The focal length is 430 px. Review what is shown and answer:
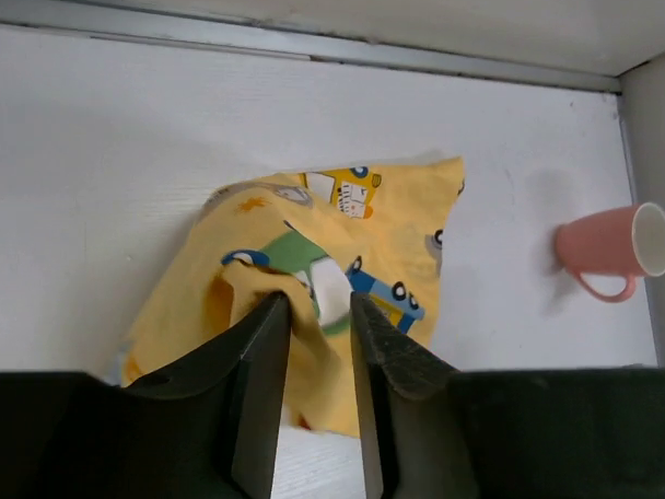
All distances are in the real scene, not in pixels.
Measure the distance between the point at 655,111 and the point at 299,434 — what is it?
2.296 ft

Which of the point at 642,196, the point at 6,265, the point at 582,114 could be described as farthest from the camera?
the point at 642,196

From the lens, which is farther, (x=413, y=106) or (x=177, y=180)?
(x=413, y=106)

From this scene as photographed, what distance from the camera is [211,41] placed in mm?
368

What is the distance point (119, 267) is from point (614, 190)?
651 mm

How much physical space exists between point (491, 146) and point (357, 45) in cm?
19.9

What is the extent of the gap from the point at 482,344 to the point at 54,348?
0.403 meters

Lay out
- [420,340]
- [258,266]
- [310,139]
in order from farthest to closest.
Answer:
[420,340]
[310,139]
[258,266]

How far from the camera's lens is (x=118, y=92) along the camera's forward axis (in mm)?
330

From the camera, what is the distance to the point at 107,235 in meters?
0.317

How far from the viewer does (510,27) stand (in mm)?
480

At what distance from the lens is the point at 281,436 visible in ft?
1.188

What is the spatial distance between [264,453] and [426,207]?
1.247 feet

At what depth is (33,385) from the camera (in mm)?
33

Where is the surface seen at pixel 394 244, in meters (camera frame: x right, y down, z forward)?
(0.061, -0.005, 0.422)

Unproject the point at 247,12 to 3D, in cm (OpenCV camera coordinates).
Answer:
(-7.5, -21.0, 37.9)

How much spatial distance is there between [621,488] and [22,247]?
35.3 centimetres

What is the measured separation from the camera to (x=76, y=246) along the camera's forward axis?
0.307m

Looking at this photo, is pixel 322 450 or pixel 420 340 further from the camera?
pixel 420 340

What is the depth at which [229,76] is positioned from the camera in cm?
37.2

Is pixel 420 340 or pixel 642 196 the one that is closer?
pixel 420 340

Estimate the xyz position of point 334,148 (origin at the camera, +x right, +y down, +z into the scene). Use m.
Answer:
(0.002, -0.097, 0.411)

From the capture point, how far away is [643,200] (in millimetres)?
673
